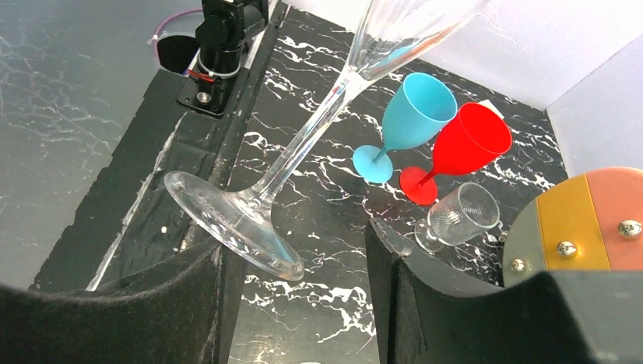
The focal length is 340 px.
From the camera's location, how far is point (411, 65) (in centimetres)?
76.2

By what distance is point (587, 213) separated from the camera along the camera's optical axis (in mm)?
428

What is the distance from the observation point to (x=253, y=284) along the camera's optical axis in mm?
407

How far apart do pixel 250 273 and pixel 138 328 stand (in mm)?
370

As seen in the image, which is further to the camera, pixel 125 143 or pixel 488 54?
pixel 488 54

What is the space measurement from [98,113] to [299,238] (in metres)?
0.32

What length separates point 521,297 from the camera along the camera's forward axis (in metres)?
0.04

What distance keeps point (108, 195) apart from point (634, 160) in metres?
0.91

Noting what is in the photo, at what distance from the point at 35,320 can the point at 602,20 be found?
975 mm

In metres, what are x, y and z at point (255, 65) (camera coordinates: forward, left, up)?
(0.594, 0.115, 0.203)

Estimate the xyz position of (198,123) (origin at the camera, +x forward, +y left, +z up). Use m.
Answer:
(0.497, 0.181, 0.086)

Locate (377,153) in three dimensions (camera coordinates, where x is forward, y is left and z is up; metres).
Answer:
(0.582, -0.096, 0.048)

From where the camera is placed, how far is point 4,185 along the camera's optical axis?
37.0 cm

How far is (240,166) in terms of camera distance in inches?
18.98

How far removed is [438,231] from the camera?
470 mm

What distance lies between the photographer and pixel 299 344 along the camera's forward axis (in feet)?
1.28

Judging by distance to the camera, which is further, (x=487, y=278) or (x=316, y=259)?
(x=487, y=278)

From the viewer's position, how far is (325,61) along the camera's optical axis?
665 millimetres

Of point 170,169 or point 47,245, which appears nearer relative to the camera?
point 47,245

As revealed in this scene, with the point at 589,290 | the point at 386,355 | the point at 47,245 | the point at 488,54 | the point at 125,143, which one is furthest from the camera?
the point at 488,54

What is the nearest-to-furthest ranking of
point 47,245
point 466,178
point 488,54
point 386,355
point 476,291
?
point 476,291
point 386,355
point 47,245
point 466,178
point 488,54

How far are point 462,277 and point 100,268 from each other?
1.302 ft

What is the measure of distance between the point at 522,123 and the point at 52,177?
0.91 m
